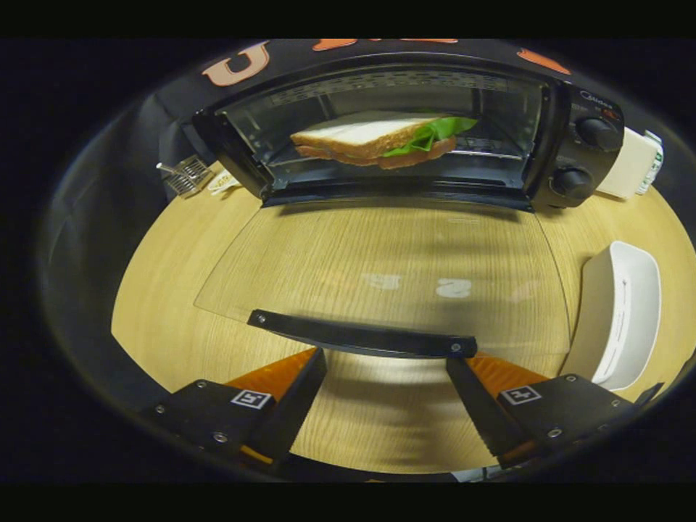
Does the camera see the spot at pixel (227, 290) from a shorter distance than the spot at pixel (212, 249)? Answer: yes
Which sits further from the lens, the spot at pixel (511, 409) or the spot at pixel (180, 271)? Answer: Farther: the spot at pixel (180, 271)
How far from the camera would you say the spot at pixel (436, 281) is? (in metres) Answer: Estimated at 0.181 m.
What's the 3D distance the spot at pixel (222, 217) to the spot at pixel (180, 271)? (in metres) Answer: It comes to 0.132 m.
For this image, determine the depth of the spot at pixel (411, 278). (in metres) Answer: Depth: 0.191 m.
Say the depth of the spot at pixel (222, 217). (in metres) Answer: It's about 0.355 m away.
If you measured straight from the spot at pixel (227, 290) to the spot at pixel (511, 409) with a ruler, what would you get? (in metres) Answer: About 0.294 m.
